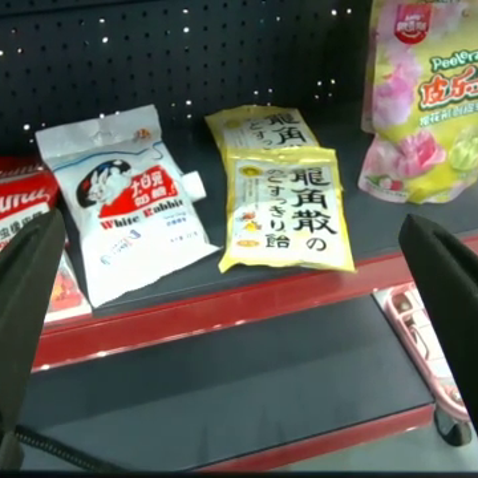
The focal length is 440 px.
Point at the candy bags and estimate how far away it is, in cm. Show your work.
Location: (290, 199)
Edges: (227, 210), (342, 208)
Apparent size = sqrt((342 - 227)^2 + (210 - 208)^2) = 115 px
Physical size ≈ 12.3 cm
Distance = focal length * physical size / apparent size = 440 * 12.3 / 115 = 47.1 cm
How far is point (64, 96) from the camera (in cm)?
54.5
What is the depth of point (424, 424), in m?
0.77
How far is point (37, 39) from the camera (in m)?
0.49
